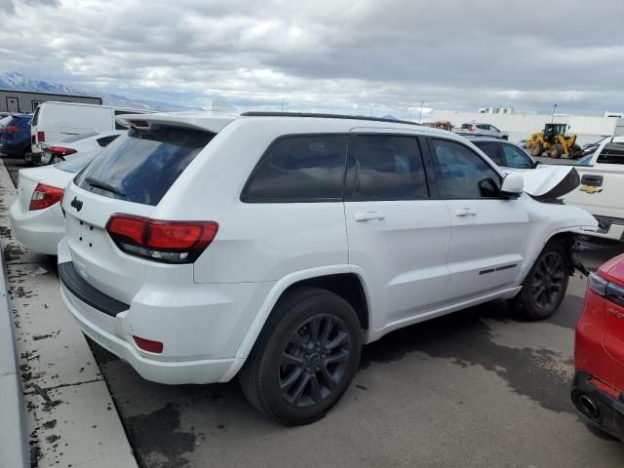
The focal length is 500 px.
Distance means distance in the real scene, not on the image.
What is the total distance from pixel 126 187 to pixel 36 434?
4.75ft

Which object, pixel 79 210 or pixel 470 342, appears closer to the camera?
pixel 79 210

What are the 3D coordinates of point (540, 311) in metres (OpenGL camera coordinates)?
(2.26, -0.77, -4.91)

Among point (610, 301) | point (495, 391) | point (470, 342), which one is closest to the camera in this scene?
point (610, 301)

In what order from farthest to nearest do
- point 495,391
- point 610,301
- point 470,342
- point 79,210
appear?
1. point 470,342
2. point 495,391
3. point 79,210
4. point 610,301

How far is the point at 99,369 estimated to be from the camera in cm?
349

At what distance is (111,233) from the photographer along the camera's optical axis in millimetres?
2582

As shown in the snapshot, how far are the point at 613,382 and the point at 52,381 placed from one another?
10.9 feet

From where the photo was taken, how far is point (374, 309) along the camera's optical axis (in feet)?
10.6

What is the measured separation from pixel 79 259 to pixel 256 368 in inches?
50.8

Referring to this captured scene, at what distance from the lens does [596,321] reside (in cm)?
259

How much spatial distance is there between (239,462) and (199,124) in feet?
6.02

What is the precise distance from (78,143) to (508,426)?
301 inches

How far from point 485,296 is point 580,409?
5.36ft

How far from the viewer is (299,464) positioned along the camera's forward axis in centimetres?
265

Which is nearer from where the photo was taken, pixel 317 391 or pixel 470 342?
pixel 317 391

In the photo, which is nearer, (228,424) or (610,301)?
(610,301)

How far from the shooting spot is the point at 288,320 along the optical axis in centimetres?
274

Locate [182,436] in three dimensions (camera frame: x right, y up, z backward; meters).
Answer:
(-0.74, -1.16, -2.84)

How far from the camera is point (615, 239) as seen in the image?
683 centimetres

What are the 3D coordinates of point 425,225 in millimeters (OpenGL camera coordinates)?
(790, 58, -3449)

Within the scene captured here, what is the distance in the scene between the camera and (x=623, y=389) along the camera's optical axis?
2.40 metres

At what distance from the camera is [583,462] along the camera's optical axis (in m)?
2.81
